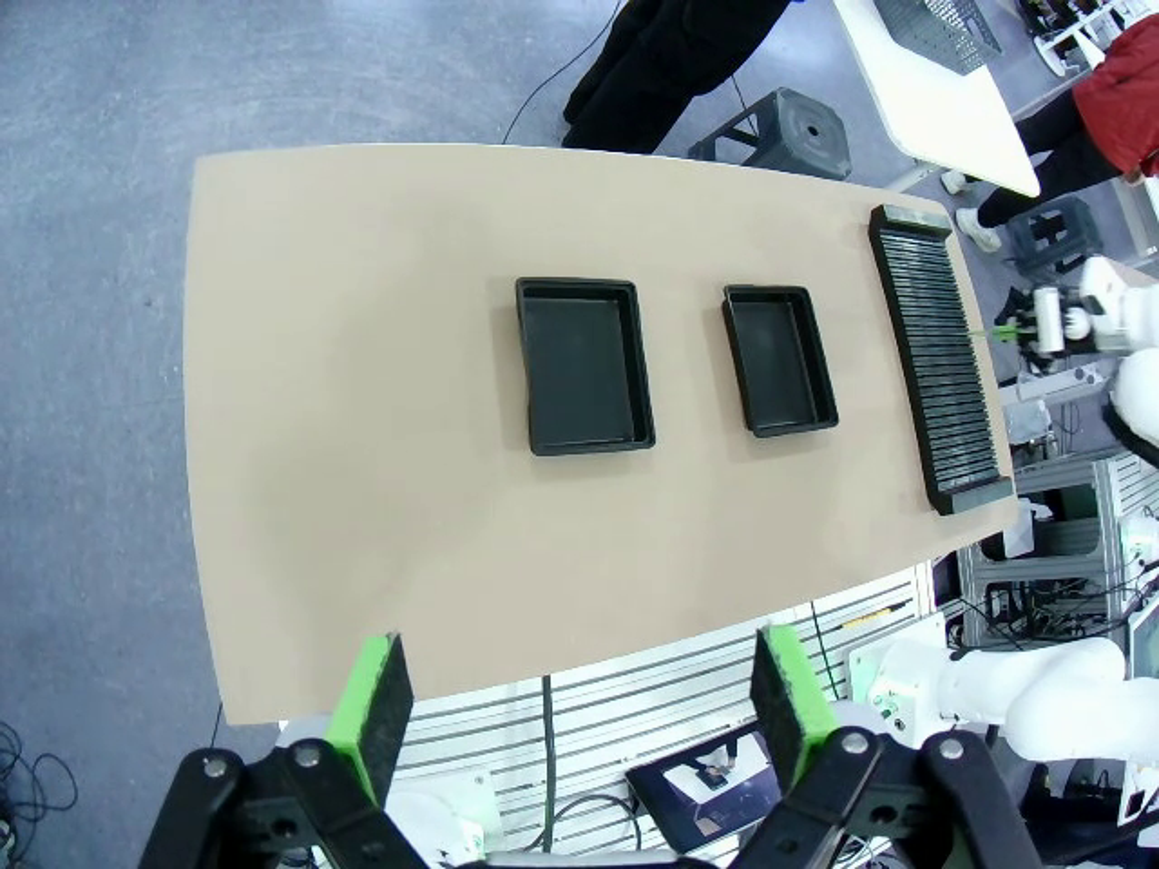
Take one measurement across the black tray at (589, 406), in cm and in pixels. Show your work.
True size ≈ 18.7 cm
Edge pixels: (577, 279), (593, 450)
Apparent size = √((593 - 577)² + (450 - 279)²) = 172 px
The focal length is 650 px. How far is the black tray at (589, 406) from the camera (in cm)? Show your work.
Depth = focal length × true size / apparent size = 650 × 18.7 / 172 = 70.7 cm
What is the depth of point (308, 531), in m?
0.582
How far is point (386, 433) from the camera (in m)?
0.623
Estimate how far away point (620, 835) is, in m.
0.774
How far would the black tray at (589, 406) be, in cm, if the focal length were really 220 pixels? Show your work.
Depth = focal length × true size / apparent size = 220 × 18.7 / 172 = 23.9 cm
